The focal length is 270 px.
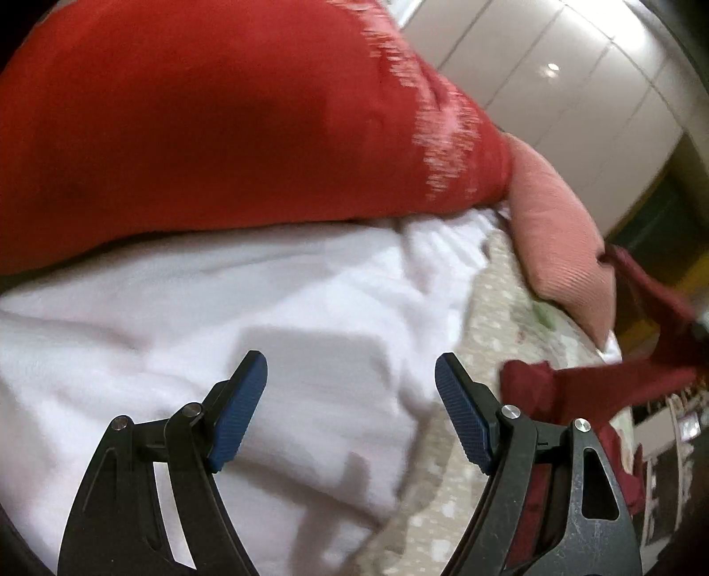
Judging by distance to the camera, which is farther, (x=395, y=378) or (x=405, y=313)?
(x=405, y=313)

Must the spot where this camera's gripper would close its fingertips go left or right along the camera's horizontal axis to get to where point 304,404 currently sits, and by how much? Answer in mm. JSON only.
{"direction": "left", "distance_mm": 21}

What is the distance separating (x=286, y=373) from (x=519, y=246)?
1.459 ft

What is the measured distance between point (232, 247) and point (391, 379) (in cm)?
12.5

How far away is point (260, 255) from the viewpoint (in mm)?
163

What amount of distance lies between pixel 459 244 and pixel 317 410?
273 millimetres

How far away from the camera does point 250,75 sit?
3.32 inches

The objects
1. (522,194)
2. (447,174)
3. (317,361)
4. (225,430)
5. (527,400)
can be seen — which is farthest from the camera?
(522,194)

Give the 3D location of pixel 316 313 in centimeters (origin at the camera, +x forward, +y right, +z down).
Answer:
(16.6, -2.0, 1.5)

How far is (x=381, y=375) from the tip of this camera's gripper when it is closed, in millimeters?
39

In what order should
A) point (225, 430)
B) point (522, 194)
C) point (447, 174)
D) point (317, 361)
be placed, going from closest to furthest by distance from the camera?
1. point (225, 430)
2. point (317, 361)
3. point (447, 174)
4. point (522, 194)

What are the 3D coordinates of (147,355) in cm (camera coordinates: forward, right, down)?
(9.2, -8.8, 2.9)

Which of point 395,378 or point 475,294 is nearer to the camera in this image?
point 395,378

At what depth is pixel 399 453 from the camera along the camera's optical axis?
0.128 metres

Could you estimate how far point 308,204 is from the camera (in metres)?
0.168

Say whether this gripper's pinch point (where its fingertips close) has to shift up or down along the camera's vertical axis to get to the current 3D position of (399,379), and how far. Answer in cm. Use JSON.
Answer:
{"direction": "down", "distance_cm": 2.2}

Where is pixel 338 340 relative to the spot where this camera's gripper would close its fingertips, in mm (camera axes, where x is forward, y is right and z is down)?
(32, -6, -4)

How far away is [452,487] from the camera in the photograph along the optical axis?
12.4 centimetres

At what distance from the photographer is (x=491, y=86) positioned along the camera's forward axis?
129.6 centimetres

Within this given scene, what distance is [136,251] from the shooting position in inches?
4.43

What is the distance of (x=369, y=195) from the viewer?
0.194 meters

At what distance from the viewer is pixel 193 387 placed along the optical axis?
0.097m

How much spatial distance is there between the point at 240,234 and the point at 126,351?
0.099m

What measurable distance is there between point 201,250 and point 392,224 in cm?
17.6

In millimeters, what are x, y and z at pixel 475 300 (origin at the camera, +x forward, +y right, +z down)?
(251, 124, 11)

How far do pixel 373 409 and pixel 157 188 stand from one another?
0.157m

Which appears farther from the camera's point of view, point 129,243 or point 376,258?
point 376,258
